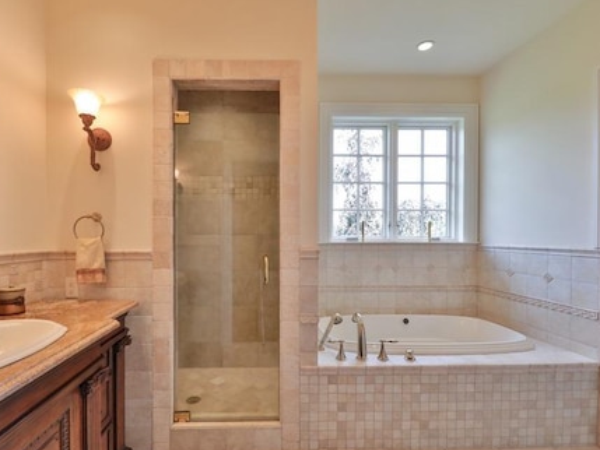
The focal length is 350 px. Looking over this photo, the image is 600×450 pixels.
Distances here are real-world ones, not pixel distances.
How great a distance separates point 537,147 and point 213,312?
260 cm

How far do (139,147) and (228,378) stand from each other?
5.02ft

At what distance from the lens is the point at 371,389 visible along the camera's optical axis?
2031 millimetres

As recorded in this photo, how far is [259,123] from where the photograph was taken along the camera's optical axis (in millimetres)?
2297

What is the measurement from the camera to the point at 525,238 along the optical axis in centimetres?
285

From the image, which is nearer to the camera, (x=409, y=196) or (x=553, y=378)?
(x=553, y=378)

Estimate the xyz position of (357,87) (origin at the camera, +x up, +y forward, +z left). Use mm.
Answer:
(1233, 3297, -492)

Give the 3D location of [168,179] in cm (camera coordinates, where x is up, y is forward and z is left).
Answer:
(26, 198, 76)

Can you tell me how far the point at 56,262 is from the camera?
188 cm

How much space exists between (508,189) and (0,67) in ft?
11.3

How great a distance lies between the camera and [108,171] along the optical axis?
194 centimetres

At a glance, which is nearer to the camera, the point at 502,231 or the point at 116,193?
the point at 116,193

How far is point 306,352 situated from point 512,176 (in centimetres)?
220

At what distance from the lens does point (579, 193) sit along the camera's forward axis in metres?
2.39

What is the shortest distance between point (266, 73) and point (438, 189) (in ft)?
6.96

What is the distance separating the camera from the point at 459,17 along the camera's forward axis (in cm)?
251

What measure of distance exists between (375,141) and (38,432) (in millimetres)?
3185

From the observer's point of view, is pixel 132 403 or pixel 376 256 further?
pixel 376 256

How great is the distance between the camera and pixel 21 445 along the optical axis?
0.90 m

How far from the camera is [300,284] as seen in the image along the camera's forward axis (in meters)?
2.04

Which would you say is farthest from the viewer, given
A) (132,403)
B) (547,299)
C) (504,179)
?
(504,179)

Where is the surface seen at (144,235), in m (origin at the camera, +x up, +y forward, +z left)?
(-0.06, 1.96, 0.90)

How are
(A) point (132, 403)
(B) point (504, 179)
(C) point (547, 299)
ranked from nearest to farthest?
(A) point (132, 403)
(C) point (547, 299)
(B) point (504, 179)
